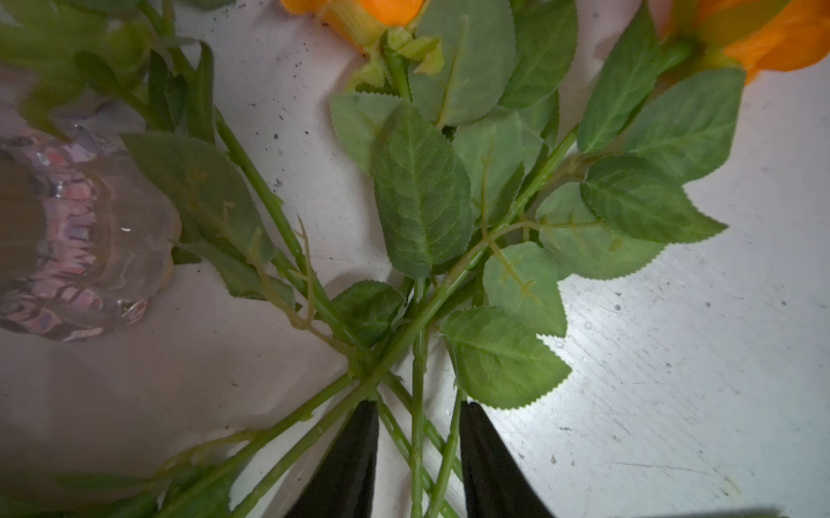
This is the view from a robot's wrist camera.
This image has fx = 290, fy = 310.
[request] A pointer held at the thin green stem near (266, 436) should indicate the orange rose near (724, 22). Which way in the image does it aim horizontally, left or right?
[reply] right
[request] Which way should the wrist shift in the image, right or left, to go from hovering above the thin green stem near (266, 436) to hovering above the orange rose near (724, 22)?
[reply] right
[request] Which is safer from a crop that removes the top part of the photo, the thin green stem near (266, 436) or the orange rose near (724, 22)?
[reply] the thin green stem
